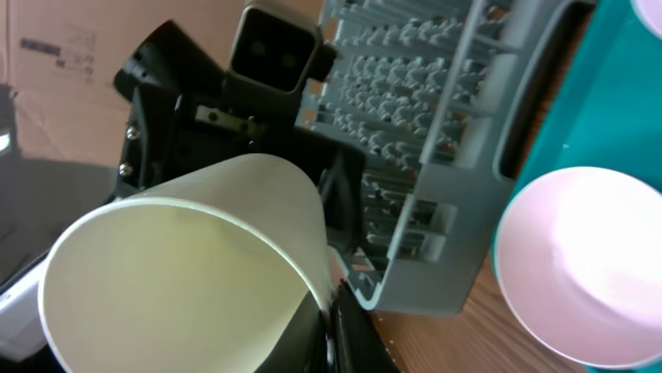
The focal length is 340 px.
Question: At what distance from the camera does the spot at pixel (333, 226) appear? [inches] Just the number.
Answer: 7.7

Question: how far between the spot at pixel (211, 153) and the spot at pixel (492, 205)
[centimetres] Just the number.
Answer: 25.9

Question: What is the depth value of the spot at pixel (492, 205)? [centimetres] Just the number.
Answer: 31.8

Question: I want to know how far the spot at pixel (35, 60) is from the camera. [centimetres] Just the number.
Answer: 69.0

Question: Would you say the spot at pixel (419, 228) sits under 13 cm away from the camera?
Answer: No.

